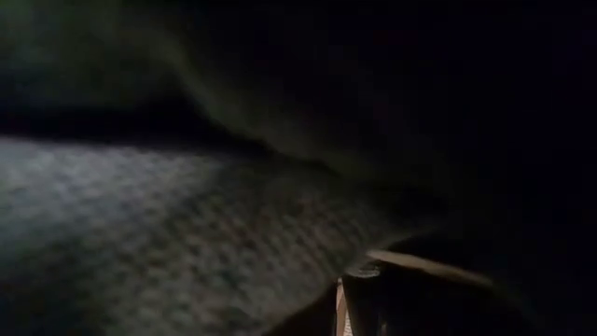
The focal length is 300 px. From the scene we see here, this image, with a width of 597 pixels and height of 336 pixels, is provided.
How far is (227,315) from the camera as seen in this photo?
3.6 cm

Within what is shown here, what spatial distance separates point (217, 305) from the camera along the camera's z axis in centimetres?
3.5

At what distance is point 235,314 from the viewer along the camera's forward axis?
3.5cm

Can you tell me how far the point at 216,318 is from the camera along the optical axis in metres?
0.036

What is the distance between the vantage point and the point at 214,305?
0.115 feet
